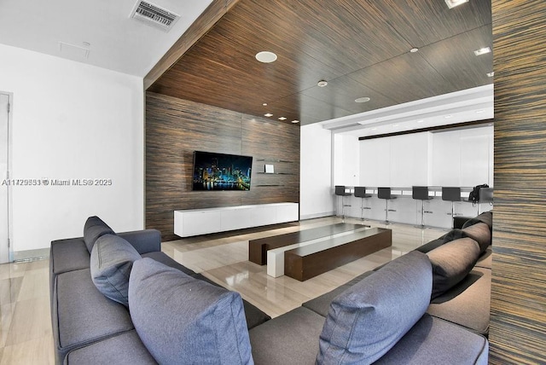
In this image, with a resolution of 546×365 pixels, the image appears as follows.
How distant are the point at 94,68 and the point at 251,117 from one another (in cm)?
314

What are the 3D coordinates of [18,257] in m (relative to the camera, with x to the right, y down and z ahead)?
(-3.67, 1.09, 3.69)

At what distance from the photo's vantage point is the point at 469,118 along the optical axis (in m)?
6.52

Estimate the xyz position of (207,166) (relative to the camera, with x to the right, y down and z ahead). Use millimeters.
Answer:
(-1366, -330, 5355)

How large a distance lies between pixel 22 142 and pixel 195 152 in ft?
8.24

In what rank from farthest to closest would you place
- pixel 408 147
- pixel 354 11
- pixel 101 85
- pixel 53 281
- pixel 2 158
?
pixel 408 147 → pixel 101 85 → pixel 2 158 → pixel 354 11 → pixel 53 281

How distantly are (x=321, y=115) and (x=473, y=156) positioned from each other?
4.55 m

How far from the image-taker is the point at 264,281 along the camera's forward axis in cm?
304

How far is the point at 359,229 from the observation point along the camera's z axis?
458 cm

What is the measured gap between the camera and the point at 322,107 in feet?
18.4

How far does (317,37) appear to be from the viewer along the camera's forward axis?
2.84m

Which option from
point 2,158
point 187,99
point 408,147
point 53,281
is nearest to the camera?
point 53,281

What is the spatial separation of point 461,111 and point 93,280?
7.18m

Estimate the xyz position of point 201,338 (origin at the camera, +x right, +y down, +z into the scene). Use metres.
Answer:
(-0.19, 0.42, 0.69)

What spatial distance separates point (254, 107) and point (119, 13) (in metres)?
3.07

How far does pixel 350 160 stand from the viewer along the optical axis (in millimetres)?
9000

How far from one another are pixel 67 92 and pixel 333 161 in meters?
6.90

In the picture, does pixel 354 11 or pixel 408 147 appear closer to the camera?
pixel 354 11

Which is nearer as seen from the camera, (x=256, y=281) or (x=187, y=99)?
(x=256, y=281)

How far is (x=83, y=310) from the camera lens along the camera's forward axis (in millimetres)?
1135

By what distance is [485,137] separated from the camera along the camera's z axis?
6.89 meters

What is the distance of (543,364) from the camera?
87cm

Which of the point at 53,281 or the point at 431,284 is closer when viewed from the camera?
the point at 431,284
